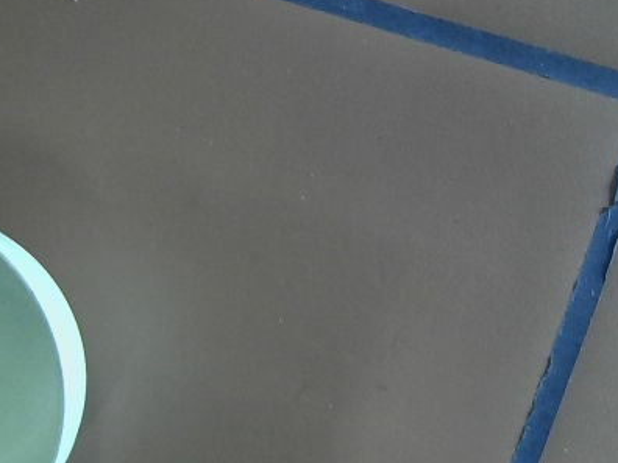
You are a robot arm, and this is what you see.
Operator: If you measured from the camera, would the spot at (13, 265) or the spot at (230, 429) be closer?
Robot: The spot at (13, 265)
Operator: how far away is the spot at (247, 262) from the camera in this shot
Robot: 29 cm
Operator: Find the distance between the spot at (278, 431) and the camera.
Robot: 29 cm
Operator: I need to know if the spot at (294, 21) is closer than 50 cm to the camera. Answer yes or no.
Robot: Yes
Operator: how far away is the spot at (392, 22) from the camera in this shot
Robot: 28 cm
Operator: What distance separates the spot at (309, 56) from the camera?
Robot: 28 cm
